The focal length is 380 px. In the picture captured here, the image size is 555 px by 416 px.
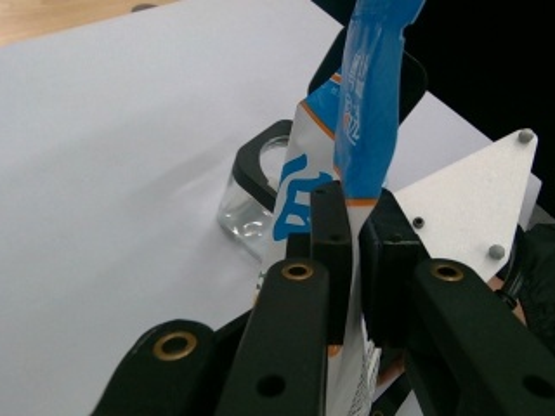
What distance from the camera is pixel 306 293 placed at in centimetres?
6.7

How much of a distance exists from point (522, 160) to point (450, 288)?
106 millimetres

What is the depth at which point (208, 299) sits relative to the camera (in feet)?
0.917

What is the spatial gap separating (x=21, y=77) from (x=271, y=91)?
0.230 m

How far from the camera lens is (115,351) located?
9.62 inches

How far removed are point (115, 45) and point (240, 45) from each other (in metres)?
0.138

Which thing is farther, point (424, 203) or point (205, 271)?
point (205, 271)

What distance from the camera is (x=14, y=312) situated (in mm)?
241

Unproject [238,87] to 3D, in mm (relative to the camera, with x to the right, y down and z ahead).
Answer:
(-42, -131, 415)

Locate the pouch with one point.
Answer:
(359, 130)

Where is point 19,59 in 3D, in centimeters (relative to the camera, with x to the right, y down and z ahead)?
(-22.4, -13.0, 34.9)

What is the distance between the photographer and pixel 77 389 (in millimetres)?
228

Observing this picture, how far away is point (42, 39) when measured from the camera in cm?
37.0

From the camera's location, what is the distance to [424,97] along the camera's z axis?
524 mm

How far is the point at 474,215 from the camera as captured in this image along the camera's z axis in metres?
0.138

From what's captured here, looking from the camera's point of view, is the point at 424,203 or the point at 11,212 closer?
the point at 424,203

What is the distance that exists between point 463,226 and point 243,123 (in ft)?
0.937

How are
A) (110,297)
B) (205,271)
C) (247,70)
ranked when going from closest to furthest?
(110,297) < (205,271) < (247,70)

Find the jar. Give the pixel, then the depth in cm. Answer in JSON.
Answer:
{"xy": [247, 203], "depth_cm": 26.5}
